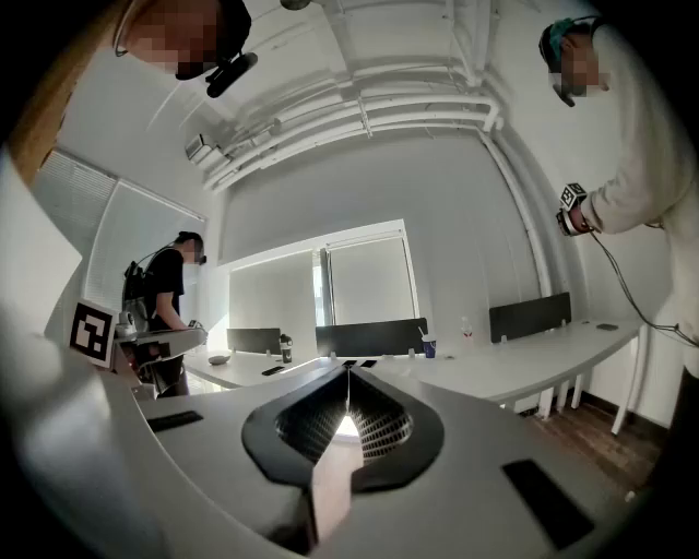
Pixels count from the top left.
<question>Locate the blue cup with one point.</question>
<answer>(x=427, y=348)</answer>
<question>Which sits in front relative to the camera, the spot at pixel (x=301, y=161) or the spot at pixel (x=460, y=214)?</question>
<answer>spot at pixel (x=460, y=214)</answer>
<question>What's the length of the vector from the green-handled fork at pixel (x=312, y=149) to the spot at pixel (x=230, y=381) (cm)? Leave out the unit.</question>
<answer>Not found</answer>
